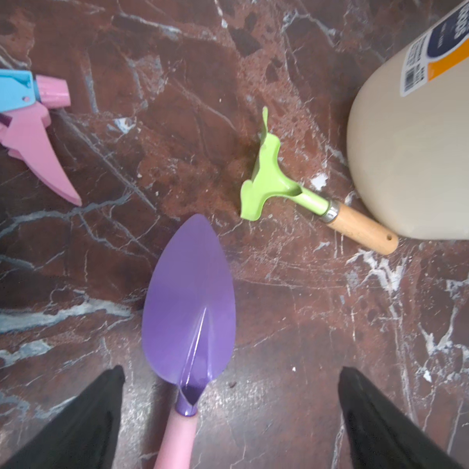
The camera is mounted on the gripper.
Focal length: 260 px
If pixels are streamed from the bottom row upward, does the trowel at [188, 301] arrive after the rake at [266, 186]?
No.

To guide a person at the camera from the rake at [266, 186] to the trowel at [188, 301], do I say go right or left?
Left.

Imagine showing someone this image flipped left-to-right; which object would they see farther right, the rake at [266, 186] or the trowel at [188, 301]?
The trowel.

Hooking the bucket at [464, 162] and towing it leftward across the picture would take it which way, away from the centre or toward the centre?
Toward the centre.

